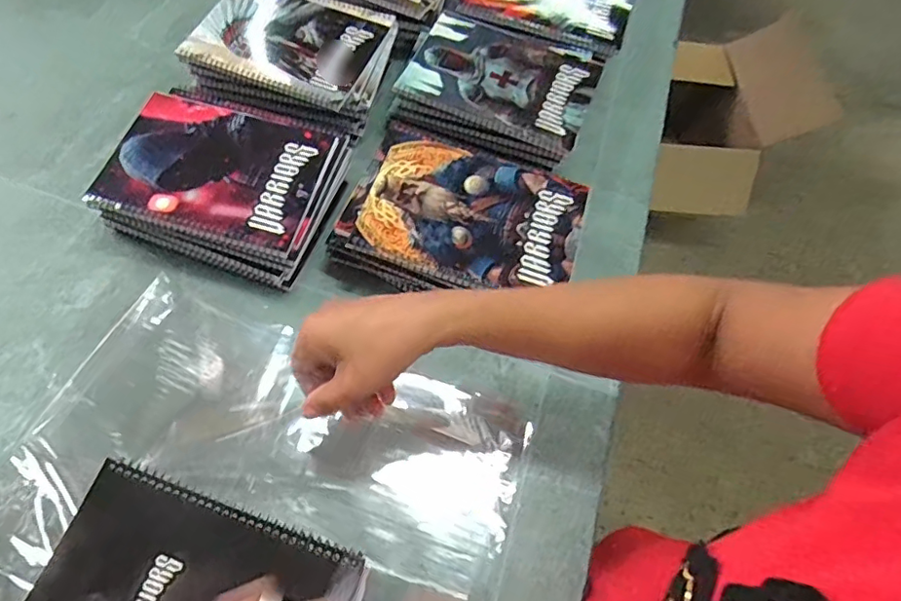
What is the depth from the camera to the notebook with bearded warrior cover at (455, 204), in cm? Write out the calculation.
Edge pixels: (365, 192), (574, 260)
Actual size across the line of sight ≈ 20.6 cm
Size in pixels = sqrt((574 - 365)^2 + (260 - 192)^2) = 220 px
Focal length ≈ 570 px
Distance from the camera = focal length * actual size / size in pixels = 570 * 20.6 / 220 = 53.4 cm
